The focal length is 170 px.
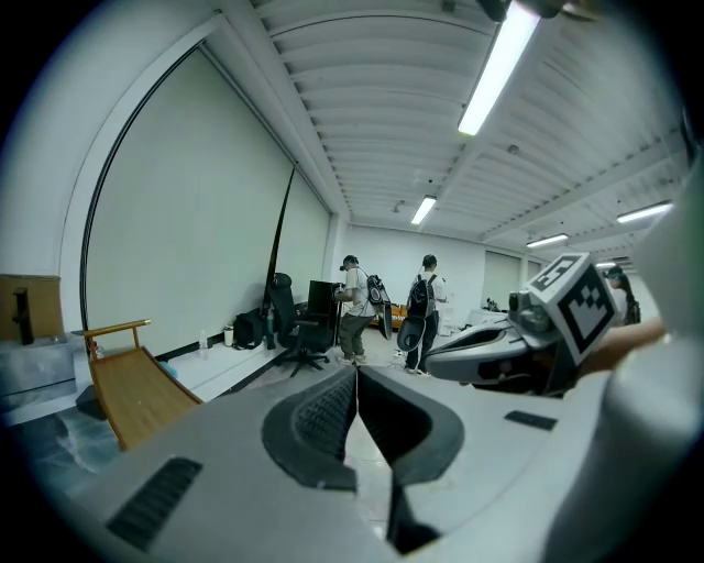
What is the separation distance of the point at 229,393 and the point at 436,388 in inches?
69.21

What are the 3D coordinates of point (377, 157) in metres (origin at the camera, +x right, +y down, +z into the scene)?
(0.385, -1.830, 2.081)

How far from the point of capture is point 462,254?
13.710 feet

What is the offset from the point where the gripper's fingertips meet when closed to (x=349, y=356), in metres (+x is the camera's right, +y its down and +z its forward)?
(-0.038, 0.973, 2.090)

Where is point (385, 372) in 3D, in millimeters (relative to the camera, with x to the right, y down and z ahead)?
(21, 55, 94)

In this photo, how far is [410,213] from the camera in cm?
374.5

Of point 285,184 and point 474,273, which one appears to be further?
point 474,273

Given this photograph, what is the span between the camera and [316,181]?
244.8 cm

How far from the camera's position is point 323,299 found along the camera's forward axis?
2.360 metres

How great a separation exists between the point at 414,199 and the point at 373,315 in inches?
100.29

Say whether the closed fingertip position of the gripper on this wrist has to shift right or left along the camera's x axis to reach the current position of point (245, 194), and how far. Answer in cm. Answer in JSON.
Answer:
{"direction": "left", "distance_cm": 100.5}

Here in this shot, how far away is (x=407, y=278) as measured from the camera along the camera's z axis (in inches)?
170.32

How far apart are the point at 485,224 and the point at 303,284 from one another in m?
4.416

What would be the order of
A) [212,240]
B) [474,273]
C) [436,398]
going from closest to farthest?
[436,398] < [212,240] < [474,273]

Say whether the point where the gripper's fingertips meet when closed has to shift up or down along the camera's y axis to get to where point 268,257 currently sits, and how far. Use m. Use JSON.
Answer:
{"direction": "up", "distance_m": 0.359}

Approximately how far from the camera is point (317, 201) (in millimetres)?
2895

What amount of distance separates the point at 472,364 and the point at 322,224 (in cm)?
356.1

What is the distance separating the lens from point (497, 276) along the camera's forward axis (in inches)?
160.31

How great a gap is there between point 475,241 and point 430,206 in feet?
8.930

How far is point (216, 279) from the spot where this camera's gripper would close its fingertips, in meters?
1.571

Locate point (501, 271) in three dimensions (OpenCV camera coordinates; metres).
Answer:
(4.553, -0.366, 4.071)

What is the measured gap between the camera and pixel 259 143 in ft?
4.100

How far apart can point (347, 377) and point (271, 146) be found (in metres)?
2.230

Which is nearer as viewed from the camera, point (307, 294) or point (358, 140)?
point (358, 140)

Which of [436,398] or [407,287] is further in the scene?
[407,287]

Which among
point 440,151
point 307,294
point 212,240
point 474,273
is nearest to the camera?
point 212,240

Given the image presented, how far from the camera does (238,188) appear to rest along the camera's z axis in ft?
3.948
